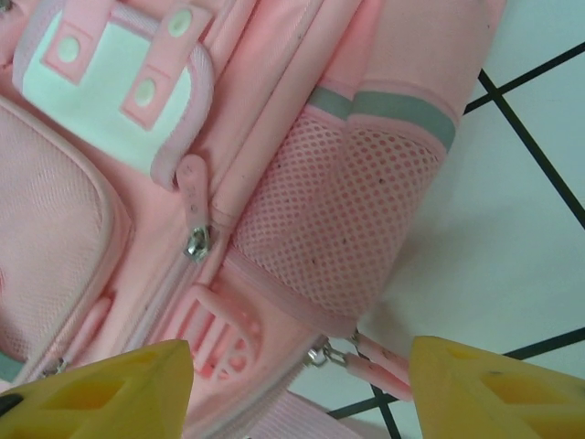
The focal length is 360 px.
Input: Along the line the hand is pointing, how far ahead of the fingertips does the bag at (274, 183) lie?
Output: 6 centimetres
